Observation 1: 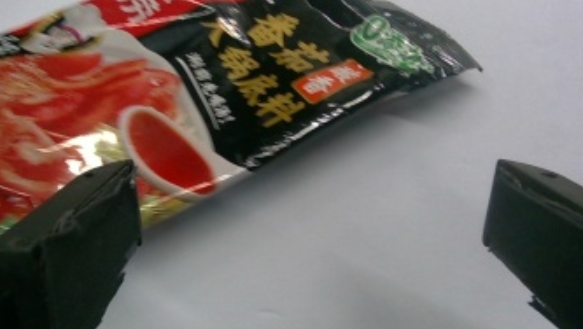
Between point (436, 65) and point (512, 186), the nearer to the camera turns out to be point (512, 186).
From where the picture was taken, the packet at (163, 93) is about 158mm away.
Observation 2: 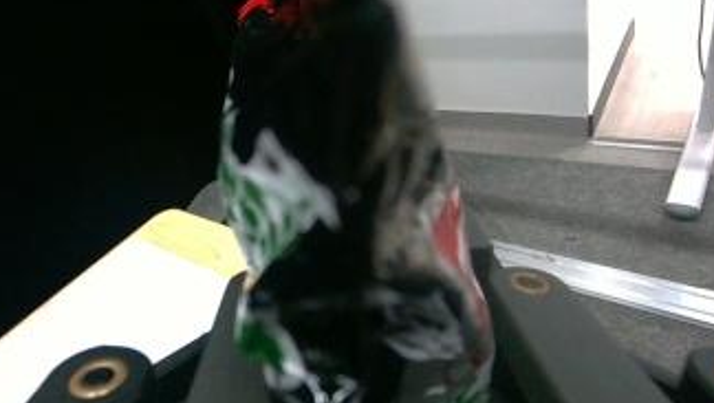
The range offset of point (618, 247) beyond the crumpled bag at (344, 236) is 1115mm.
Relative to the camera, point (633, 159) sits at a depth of 1384mm.
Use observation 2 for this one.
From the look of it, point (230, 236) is 470mm from the camera.
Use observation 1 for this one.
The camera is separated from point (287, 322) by 136mm.
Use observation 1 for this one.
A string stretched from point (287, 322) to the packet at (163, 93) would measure 104mm.
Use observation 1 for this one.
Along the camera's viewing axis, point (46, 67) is 163mm out.
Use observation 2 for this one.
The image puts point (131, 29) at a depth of 1089mm.
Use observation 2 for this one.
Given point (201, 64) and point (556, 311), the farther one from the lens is point (201, 64).
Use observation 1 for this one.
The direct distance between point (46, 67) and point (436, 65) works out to 172mm.
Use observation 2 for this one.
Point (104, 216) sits 1123mm from the camera.
